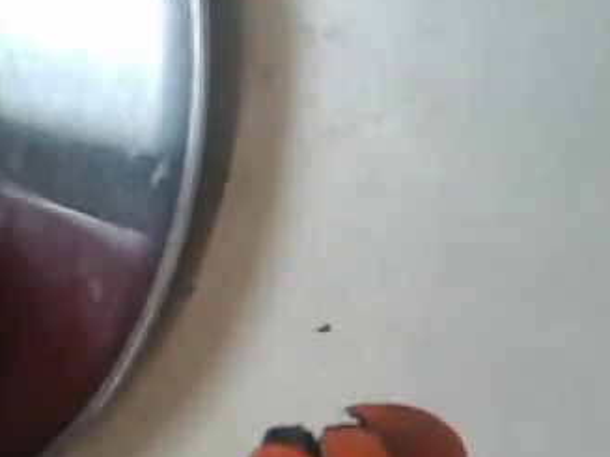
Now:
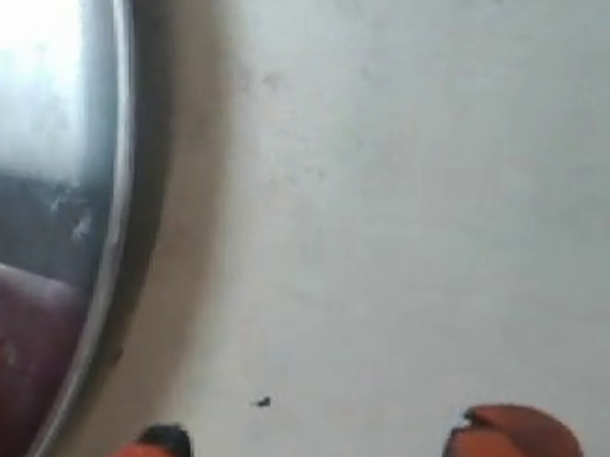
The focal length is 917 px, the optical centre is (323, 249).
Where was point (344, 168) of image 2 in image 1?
[396, 115]
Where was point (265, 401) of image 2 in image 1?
[326, 328]
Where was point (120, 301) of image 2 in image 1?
[192, 240]
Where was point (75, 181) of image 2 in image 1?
[153, 138]
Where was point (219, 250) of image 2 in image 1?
[282, 192]
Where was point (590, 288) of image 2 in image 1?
out of view
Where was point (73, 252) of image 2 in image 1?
[151, 198]
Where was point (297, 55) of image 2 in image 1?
[354, 11]
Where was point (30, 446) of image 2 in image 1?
[112, 371]
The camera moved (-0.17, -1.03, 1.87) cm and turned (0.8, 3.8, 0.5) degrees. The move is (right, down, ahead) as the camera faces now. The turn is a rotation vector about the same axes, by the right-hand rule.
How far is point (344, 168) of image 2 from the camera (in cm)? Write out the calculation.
In image 1: (396, 115)
Lens distortion: small
Without the rotation = (396, 115) rotated by (-0.8, -3.8, -0.5) degrees = (334, 128)
Shift in y = 128 − 168 = -40 px
Pixels from centre = 128 − 249 = -121 px
Depth = (focal length × move down − pixels from centre × move ahead) / shift = (917 × (-1.03) − (-121) × 1.87) / (-40) = (-944.51 − (-226.27)) / (-40) = -718.24 / (-40) = 18.0 cm
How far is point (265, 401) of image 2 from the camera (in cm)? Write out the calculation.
In image 1: (326, 328)
Lens distortion: small
Without the rotation = (326, 328) rotated by (-0.8, -3.8, -0.5) degrees = (266, 341)
Shift in y = 341 − 401 = -60 px
Pixels from centre = 341 − 249 = 92 px
Depth = (focal length × move down − pixels from centre × move ahead) / shift = (917 × (-1.03) − 92 × 1.87) / (-60) = (-944.51 − 172.04) / (-60) = -1116.55 / (-60) = 18.6 cm
